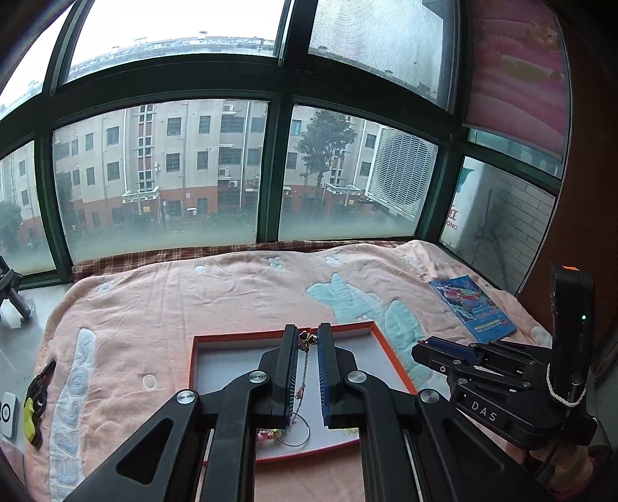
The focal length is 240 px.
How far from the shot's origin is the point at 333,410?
6.4 centimetres

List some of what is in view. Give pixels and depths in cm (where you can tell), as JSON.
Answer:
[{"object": "tray", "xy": [381, 338], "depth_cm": 37.7}, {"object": "thin chain necklace", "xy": [303, 373]}]

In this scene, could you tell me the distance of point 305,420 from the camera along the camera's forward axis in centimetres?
26.2

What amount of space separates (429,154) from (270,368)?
877 mm

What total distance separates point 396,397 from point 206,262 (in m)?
0.53

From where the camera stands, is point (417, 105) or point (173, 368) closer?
point (173, 368)

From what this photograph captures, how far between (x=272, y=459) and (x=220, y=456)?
0.23m

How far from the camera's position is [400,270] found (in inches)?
24.38

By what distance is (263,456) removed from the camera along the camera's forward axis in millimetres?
211

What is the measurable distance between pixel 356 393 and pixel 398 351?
363mm

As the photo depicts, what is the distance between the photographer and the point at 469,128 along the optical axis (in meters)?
0.62

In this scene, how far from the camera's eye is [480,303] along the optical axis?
1.680ft

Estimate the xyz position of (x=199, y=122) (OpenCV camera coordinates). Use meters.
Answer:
(-0.243, -0.321, 0.408)

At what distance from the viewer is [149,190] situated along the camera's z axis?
0.44 metres

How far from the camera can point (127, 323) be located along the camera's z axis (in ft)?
1.09

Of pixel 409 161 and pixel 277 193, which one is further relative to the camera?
pixel 409 161

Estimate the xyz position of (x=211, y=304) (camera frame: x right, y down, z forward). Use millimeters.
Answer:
(-186, 68, 419)
